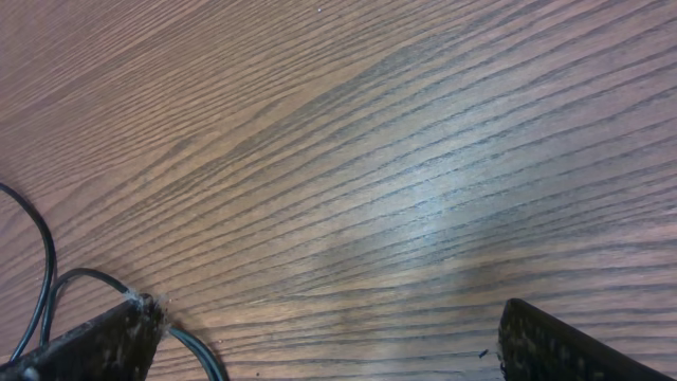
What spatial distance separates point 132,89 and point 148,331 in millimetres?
238

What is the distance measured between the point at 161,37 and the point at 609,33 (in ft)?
0.932

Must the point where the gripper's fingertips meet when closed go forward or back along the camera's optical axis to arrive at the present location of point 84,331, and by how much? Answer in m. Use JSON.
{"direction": "back", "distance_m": 0.026}

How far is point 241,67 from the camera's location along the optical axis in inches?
9.07

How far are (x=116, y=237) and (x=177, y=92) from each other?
11.6cm

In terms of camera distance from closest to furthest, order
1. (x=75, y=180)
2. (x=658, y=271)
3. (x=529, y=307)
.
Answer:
1. (x=529, y=307)
2. (x=658, y=271)
3. (x=75, y=180)

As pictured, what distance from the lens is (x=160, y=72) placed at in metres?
0.256

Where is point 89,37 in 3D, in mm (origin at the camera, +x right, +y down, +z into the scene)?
(-211, -129, 291)

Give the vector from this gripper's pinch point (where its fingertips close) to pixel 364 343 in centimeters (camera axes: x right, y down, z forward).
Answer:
(1.6, 4.7, 8.7)

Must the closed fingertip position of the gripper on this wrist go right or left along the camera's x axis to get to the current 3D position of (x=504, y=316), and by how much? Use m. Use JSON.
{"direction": "right", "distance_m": 0.047}

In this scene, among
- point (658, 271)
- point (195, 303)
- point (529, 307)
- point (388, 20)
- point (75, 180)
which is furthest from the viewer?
point (75, 180)

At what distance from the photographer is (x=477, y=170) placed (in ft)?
0.563

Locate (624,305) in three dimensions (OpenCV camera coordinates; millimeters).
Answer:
(124, 50, 145)

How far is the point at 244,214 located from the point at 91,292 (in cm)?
14.5

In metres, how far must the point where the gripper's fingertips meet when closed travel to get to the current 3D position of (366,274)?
0.093

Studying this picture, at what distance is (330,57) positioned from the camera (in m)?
0.208

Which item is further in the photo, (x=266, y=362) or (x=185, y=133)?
(x=185, y=133)

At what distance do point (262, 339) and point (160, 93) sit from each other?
0.621ft

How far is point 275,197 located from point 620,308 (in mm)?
177

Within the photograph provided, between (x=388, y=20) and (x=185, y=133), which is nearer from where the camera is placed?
(x=388, y=20)

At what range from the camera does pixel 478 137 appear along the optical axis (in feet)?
0.569

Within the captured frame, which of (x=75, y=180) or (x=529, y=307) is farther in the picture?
(x=75, y=180)

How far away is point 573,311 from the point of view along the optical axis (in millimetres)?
151

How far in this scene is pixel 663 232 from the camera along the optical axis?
5.66 inches

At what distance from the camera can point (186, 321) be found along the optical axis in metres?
0.222

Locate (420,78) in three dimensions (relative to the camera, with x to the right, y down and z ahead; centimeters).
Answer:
(4.7, -6.0, 18.7)

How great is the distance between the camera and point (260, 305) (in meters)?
0.205
